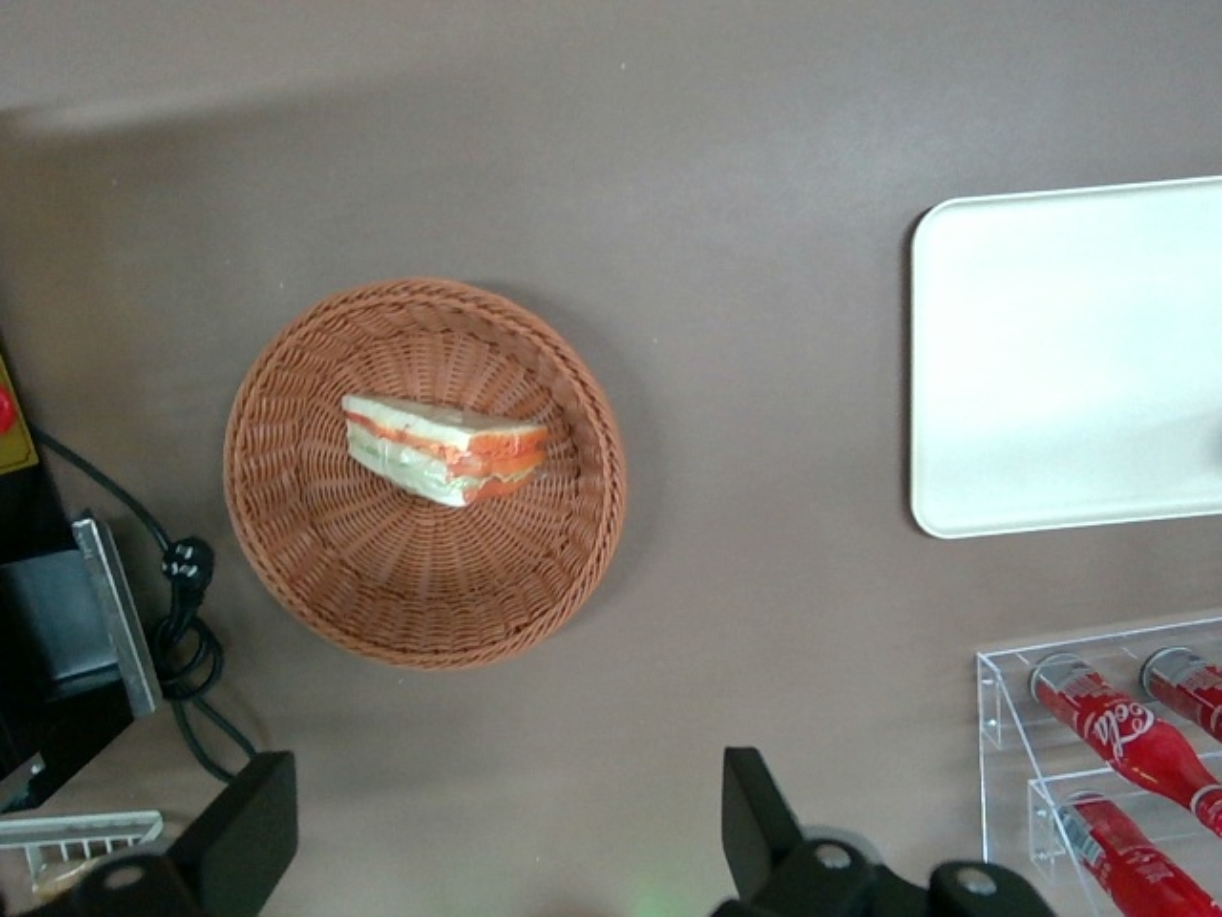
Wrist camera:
is the round reddish-brown wicker basket over 160 millimetres wide
=> yes
From the round reddish-brown wicker basket seen at (306, 554), how far is the sandwich seen at (443, 447)?
=> roughly 175 millimetres
